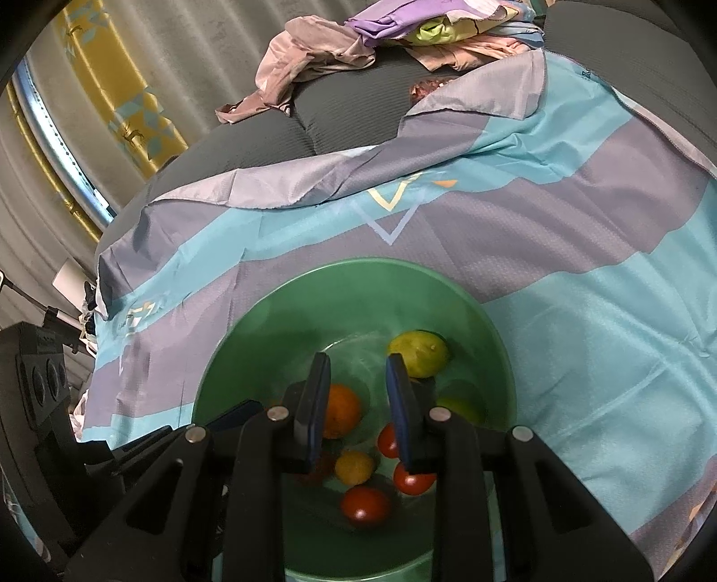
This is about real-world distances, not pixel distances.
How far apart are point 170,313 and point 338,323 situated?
1.042 ft

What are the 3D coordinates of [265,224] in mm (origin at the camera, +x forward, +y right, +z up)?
(451, -165, 119)

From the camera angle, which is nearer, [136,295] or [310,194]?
[310,194]

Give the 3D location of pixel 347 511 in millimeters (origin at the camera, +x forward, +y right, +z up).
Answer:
(134, -8, -139)

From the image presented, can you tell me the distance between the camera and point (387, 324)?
0.718 ft

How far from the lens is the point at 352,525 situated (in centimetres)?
13.5

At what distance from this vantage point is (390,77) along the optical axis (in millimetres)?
406

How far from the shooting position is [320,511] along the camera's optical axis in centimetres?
15.0

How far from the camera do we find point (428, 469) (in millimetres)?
63

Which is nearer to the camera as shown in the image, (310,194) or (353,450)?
(353,450)

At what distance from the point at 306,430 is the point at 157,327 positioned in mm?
441

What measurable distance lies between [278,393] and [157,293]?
482 millimetres

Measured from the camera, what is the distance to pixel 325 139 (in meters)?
0.47

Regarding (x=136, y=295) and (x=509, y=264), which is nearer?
(x=509, y=264)

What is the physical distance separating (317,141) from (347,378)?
0.46m

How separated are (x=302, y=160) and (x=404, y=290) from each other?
1.190 feet

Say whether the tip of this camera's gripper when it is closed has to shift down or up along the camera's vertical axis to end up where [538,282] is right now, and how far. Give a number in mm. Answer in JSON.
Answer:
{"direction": "up", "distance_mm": 46}

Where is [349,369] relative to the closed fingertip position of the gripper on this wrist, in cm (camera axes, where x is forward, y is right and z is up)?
(9.2, -1.0, -2.7)

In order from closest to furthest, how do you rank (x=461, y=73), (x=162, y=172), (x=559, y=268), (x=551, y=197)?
(x=559, y=268)
(x=551, y=197)
(x=461, y=73)
(x=162, y=172)

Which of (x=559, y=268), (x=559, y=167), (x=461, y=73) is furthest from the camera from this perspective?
(x=461, y=73)

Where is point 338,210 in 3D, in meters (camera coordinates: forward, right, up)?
(0.369, -0.030, 0.113)

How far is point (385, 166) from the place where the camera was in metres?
0.37

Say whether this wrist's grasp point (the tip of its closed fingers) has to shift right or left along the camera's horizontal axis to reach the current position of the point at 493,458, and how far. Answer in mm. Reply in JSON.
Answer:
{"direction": "right", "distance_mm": 37}

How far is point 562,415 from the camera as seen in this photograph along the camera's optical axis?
140mm

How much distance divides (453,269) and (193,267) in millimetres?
482

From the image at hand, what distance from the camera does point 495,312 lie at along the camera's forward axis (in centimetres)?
21.2

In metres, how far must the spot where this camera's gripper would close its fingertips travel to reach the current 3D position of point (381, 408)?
0.08
